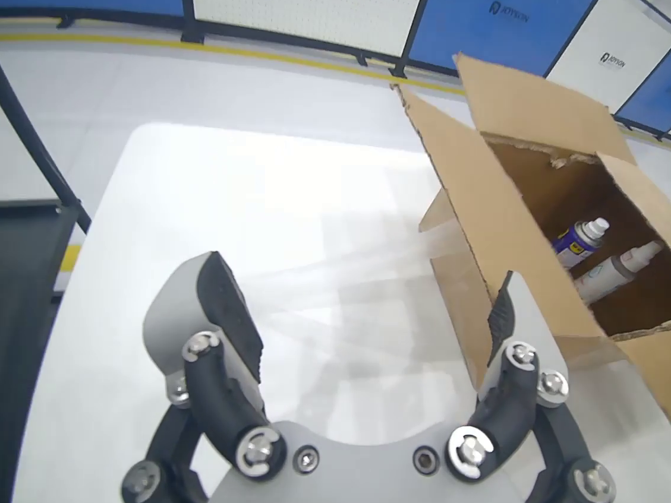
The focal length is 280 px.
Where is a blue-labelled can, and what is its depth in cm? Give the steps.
Position in the image: (580, 240)
Opposite edges: (572, 226), (592, 253)
Span in pixels = √((592 - 572)² + (253 - 226)²) = 34 px
Real span ≈ 4.4 cm
Distance from the camera = focal length · real span / span in pixels = 280 · 4.4 / 34 = 36.2 cm
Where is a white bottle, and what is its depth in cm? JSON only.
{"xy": [618, 270], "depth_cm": 34.4}
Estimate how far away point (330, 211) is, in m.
0.402
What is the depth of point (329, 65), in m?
2.103
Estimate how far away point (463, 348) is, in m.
0.319
